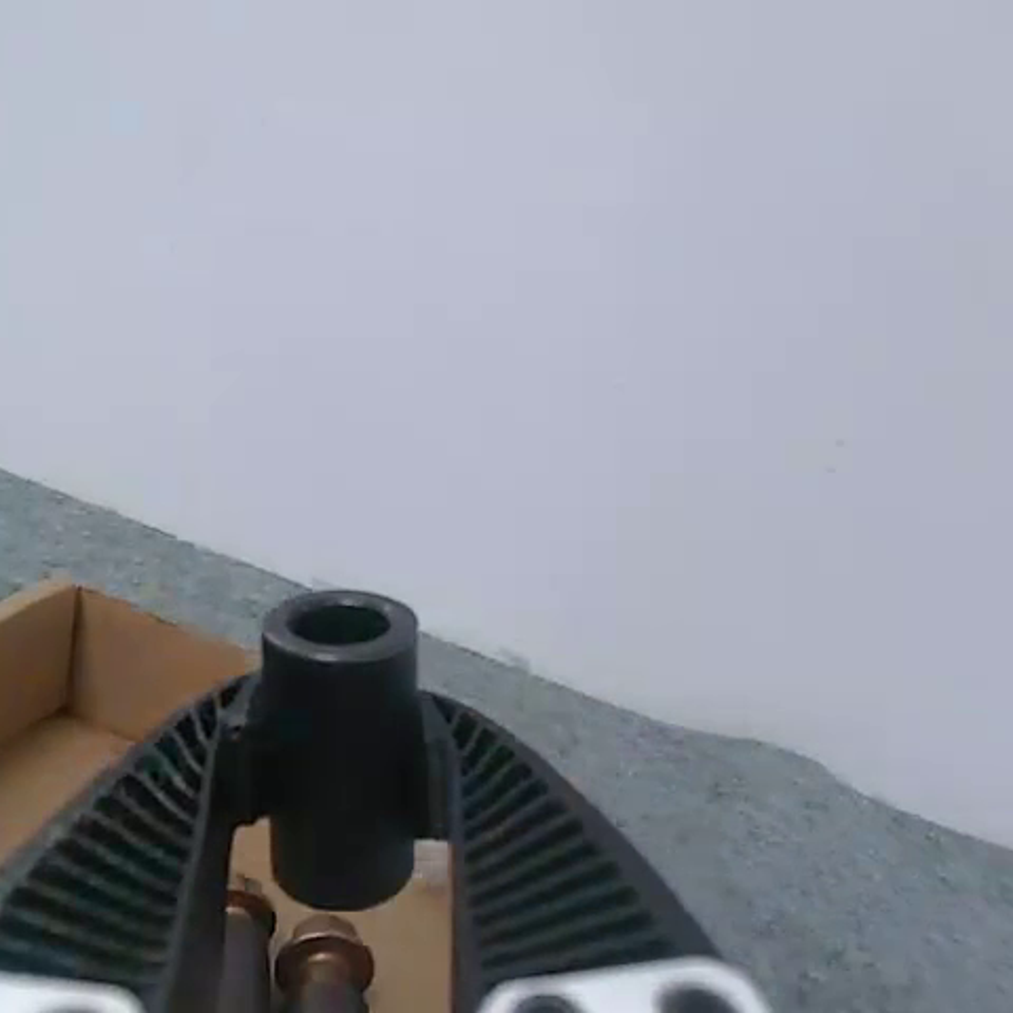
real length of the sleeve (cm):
4
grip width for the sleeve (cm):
2
